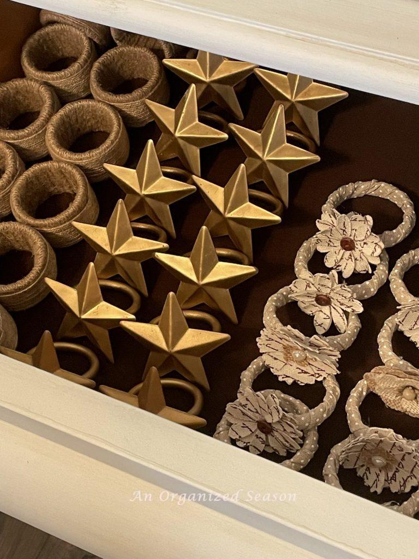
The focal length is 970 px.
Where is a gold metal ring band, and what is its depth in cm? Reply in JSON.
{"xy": [183, 387], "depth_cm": 57.1}
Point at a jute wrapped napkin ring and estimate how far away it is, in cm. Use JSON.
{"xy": [49, 188], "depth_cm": 64.9}
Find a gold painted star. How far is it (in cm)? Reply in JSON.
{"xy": [177, 343], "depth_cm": 55.7}
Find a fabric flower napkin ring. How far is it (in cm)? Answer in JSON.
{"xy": [275, 420], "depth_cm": 53.3}
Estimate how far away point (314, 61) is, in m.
0.460
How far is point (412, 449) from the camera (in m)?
0.518
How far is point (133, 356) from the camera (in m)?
0.591
